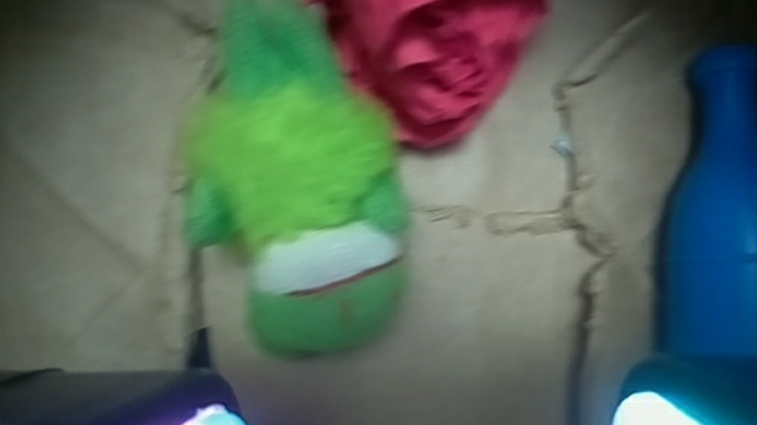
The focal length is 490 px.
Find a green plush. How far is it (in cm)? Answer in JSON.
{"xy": [290, 152], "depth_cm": 9.5}
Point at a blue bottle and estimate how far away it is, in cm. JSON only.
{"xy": [735, 284], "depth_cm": 11.4}
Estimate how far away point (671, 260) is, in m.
0.128
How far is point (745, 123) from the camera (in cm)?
12.4
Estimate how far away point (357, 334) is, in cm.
10.0
